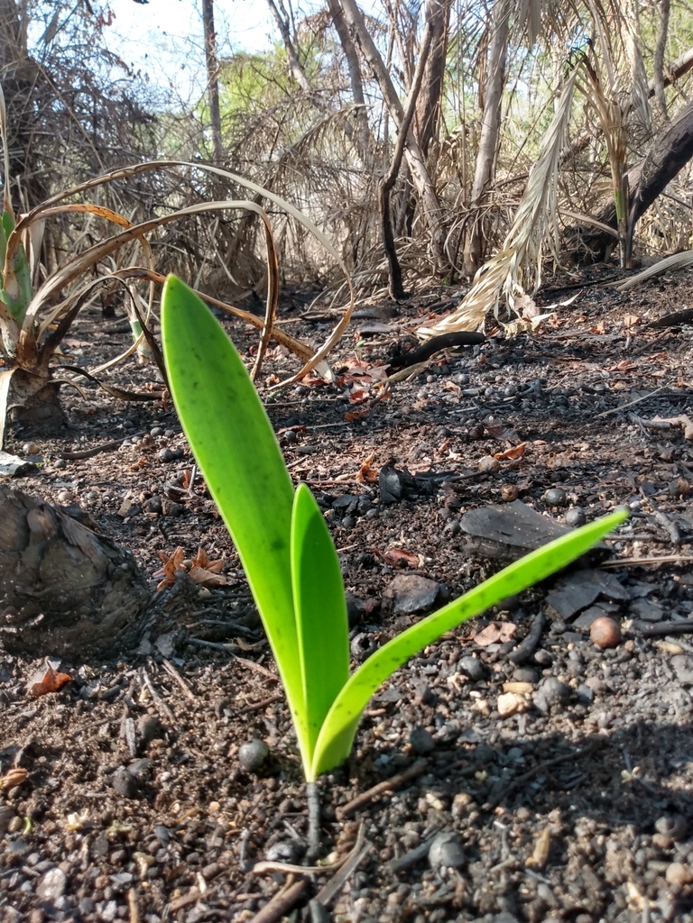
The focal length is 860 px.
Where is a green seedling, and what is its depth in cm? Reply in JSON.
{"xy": [302, 538], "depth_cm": 22.0}
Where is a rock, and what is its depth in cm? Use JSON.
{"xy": [411, 594], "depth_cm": 32.7}
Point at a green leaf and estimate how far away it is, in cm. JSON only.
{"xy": [235, 464], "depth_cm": 23.7}
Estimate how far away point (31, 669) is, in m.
0.305
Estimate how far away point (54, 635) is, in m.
0.308
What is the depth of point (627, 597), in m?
0.310
